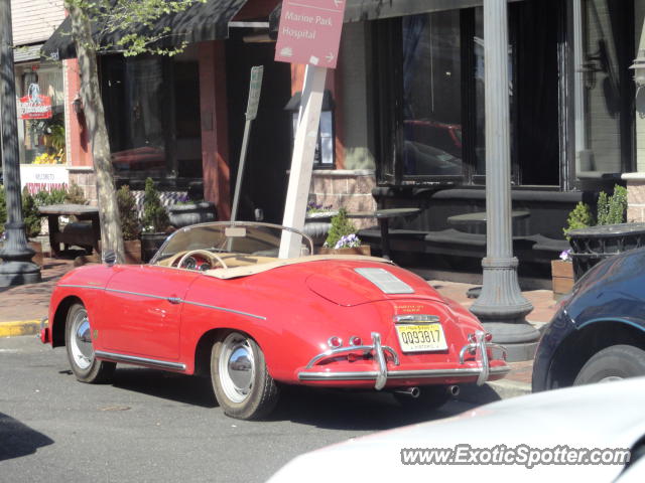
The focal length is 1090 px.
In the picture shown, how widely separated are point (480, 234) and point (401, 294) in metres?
6.63

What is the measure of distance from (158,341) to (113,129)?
1403 centimetres

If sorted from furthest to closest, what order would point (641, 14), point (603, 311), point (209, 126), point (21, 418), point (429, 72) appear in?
point (209, 126) → point (429, 72) → point (641, 14) → point (21, 418) → point (603, 311)

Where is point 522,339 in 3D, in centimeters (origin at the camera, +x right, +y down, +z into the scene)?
(158, 78, 859)

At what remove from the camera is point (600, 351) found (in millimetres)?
5863

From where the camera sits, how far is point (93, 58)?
43.6 ft

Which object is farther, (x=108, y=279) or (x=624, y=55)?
(x=624, y=55)

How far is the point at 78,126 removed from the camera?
70.9 ft

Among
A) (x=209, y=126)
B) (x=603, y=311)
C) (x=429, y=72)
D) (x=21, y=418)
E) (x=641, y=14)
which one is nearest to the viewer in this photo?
(x=603, y=311)

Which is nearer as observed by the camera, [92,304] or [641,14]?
[92,304]

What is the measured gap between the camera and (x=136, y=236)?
54.9 ft

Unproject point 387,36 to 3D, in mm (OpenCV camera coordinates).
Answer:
(892, -2815, 14922)

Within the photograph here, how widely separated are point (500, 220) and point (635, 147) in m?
3.94

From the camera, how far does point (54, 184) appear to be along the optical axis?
22.8m

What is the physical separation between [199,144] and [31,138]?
6.22 metres

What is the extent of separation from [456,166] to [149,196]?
5.23m

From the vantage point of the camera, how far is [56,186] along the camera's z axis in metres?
22.6

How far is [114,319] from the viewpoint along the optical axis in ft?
26.6

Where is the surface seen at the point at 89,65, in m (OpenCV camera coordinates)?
(-2.84, -2.14, 13.22)

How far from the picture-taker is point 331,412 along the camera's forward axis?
763 centimetres

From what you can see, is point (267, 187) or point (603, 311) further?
point (267, 187)

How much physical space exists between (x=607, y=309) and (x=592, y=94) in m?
6.44

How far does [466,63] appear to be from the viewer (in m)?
13.8
